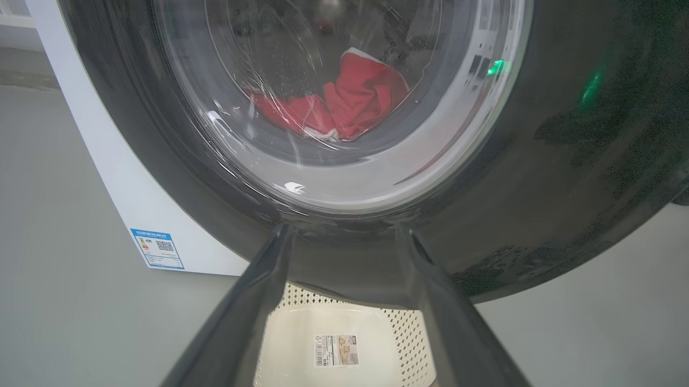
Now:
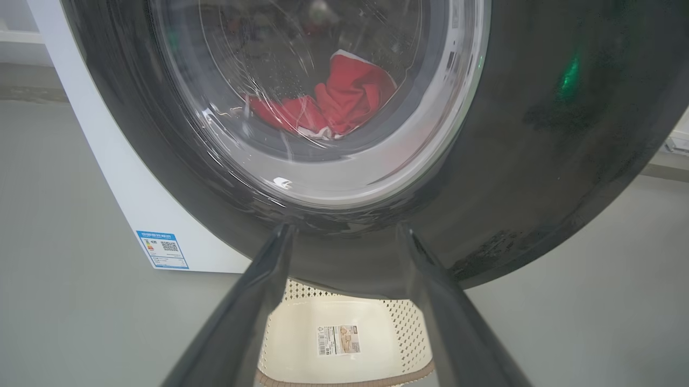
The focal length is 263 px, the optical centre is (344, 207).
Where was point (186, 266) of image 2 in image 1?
[182, 267]
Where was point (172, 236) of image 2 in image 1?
[168, 236]
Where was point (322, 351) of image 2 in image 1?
[319, 362]
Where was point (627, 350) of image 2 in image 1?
[633, 368]
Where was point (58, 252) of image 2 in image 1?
[51, 247]
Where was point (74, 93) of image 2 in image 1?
[66, 82]
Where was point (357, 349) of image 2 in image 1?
[355, 360]
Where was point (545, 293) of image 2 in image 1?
[551, 307]
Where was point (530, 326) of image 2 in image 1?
[536, 341]
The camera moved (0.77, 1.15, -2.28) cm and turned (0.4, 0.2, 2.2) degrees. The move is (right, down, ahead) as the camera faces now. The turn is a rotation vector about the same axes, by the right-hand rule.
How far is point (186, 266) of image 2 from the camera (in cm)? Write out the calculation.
Same point in image 1: (182, 267)
Lens distortion: small
With the camera's turn undone = (182, 267) rotated by (-0.4, -0.2, -2.2) degrees = (183, 275)
Parallax in y = 275 - 266 = 9 px, too small to triangulate
Depth ≈ 49.7 cm
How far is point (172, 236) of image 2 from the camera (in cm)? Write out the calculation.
Same point in image 1: (168, 236)
Lens distortion: small
With the camera's turn undone = (168, 236) rotated by (-0.4, -0.2, -2.2) degrees = (168, 245)
Parallax in y = 245 - 236 = 9 px, too small to triangulate
Depth ≈ 44.5 cm
